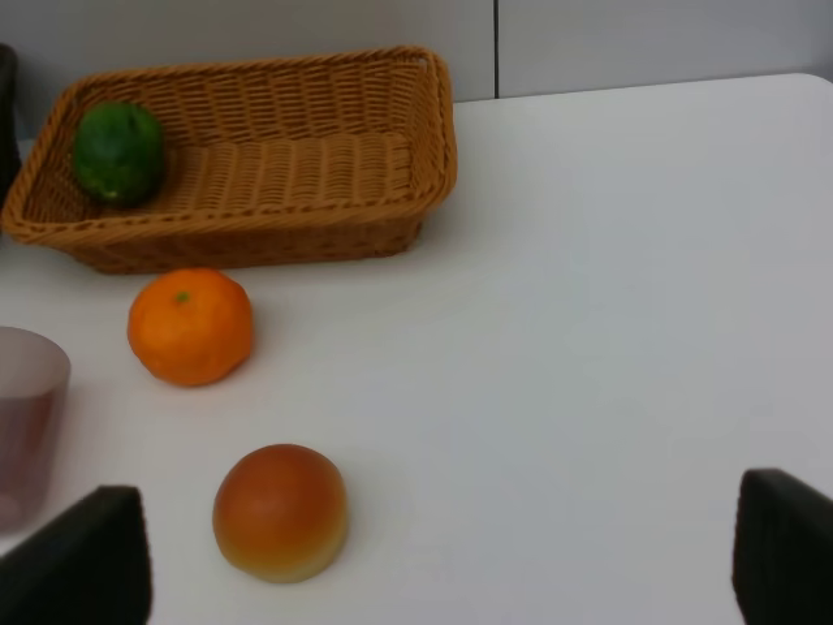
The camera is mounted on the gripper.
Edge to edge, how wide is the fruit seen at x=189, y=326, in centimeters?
approximately 6.8 centimeters
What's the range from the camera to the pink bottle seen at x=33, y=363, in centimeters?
approximately 44.4 centimeters
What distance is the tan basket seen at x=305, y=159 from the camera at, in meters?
approximately 0.583 meters
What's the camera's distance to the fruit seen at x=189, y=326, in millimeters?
approximately 437 millimeters
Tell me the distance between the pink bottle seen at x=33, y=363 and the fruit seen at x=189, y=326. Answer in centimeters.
approximately 9.2 centimeters
